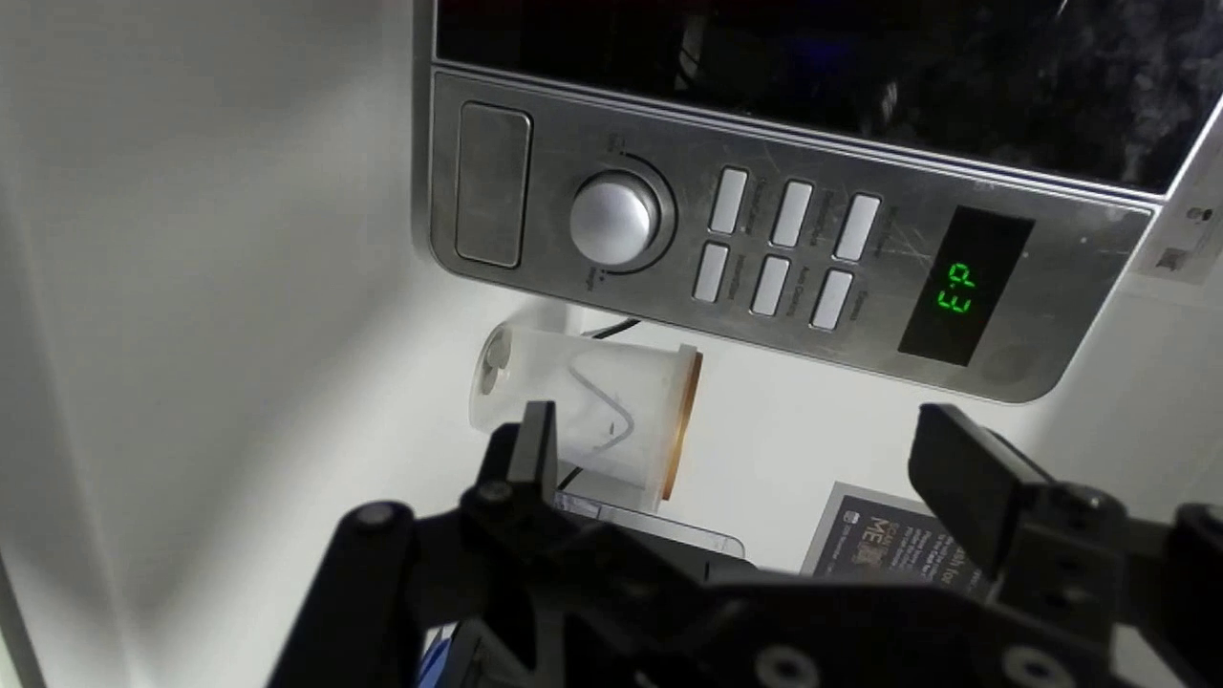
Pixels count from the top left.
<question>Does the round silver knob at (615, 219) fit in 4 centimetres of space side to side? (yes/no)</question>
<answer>Yes.</answer>
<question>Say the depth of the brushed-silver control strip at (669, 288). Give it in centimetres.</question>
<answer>24.9</answer>
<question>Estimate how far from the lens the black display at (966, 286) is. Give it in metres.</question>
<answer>0.226</answer>
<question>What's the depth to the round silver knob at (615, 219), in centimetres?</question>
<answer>23.2</answer>
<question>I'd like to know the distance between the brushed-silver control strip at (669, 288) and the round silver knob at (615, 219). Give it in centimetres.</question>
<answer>3.3</answer>
